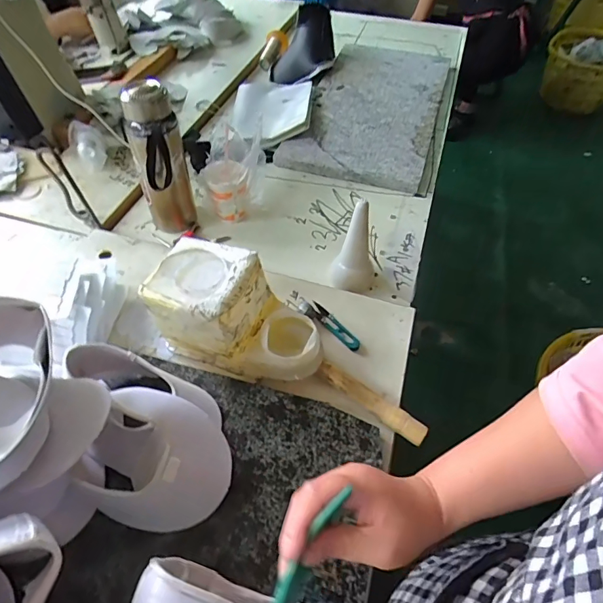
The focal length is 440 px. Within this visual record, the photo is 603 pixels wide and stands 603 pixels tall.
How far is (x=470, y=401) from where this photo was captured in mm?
1477

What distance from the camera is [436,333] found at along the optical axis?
1502mm

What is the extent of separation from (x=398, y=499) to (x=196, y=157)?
74.4 cm

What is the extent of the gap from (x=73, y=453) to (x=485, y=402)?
1.371 meters

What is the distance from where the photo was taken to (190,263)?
0.533 m

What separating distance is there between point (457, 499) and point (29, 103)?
0.962 metres

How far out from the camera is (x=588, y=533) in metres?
0.201

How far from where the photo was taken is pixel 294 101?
1.000 m

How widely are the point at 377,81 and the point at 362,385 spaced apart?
0.823 meters

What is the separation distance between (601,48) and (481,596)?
271.0cm

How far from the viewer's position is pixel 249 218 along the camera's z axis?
2.568 ft

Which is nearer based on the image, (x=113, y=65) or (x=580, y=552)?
(x=580, y=552)

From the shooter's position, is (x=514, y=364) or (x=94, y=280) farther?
(x=514, y=364)

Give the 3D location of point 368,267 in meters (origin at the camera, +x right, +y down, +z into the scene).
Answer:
(0.106, -0.054, 0.694)

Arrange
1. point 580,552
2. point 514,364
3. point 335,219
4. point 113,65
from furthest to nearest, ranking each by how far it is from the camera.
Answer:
point 514,364, point 113,65, point 335,219, point 580,552

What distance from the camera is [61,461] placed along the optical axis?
384 millimetres

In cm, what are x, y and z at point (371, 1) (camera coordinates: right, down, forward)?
(37.8, -162.3, 238.3)

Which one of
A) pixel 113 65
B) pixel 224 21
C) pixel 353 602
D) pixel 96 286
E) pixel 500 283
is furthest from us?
pixel 500 283

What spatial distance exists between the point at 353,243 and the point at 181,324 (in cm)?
27.9

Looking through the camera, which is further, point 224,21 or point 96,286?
point 224,21

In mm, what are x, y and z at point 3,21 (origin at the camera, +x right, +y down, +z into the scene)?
(-497, -467, 734)

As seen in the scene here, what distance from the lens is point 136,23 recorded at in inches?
45.74

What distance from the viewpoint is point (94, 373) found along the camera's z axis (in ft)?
1.710
